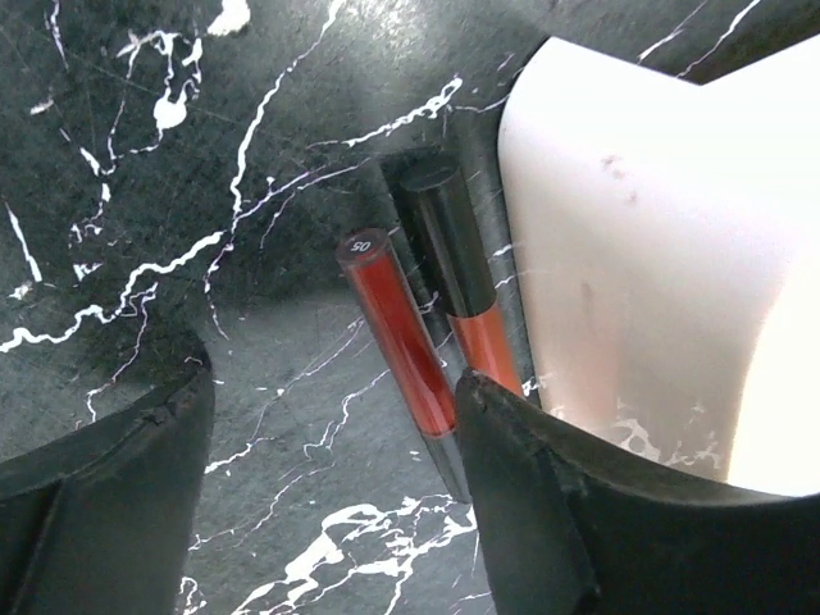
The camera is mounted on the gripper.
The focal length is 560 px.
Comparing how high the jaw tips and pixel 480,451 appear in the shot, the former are higher.
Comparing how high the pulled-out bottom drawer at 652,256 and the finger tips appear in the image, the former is higher.
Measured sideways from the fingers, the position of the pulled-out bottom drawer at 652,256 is 4.9 cm to the right.
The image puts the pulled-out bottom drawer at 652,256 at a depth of 8.2 cm.
